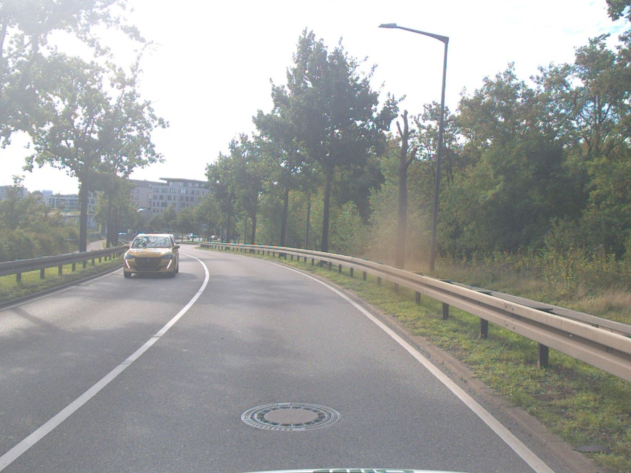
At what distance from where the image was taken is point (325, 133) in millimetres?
28600

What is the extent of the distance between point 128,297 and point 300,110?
13035 millimetres

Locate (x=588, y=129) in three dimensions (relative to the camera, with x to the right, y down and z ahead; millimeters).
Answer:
(13883, -5164, 32001)

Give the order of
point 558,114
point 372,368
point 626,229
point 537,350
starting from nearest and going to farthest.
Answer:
point 372,368 → point 537,350 → point 626,229 → point 558,114

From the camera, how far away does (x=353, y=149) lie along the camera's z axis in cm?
2824

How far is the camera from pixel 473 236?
3612cm

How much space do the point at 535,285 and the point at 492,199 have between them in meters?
18.1

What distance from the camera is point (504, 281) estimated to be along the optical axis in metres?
19.1

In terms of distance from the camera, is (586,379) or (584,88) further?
(584,88)

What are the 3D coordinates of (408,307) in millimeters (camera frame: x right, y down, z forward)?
(1816, 1313, 12340)

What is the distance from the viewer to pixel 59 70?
15557 mm

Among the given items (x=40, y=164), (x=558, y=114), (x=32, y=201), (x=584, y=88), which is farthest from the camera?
(x=32, y=201)

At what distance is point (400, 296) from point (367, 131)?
14.9 m

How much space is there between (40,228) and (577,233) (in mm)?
31408

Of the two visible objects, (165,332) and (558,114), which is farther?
(558,114)

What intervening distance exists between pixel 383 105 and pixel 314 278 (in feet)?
34.5

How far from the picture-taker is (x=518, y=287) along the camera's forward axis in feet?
56.0

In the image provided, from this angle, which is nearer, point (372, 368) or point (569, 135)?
point (372, 368)

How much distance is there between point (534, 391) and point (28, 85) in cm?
1393

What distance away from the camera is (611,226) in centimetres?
2749

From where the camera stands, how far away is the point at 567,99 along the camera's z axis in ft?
110

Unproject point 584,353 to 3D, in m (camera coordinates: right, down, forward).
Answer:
(2.26, 0.94, 5.31)

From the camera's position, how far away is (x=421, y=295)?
1306cm
